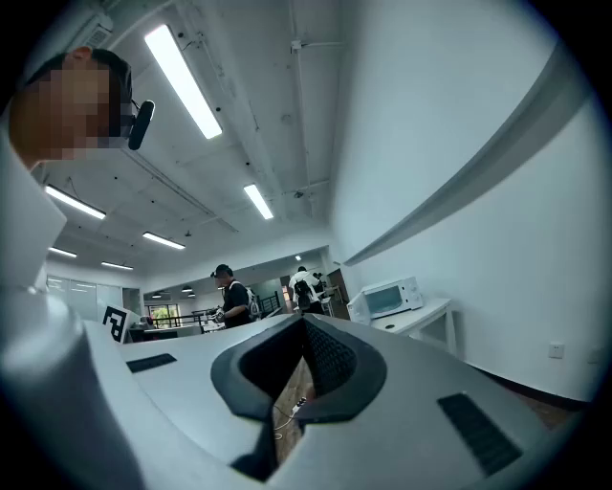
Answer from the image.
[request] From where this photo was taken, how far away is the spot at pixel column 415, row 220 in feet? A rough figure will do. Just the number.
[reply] 4
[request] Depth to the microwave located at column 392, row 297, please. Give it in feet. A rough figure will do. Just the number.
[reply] 4
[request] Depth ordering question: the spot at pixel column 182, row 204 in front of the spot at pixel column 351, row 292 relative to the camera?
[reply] yes
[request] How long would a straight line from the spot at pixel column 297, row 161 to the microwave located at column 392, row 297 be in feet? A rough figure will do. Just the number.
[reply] 8
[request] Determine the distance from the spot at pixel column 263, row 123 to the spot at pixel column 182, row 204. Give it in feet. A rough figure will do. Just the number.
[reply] 9
